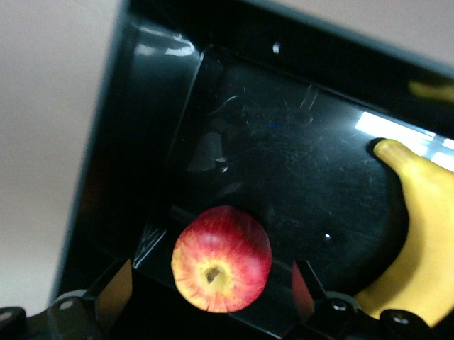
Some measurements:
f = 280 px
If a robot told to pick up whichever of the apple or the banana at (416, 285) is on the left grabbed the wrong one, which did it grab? the banana
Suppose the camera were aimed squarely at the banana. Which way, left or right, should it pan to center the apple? left
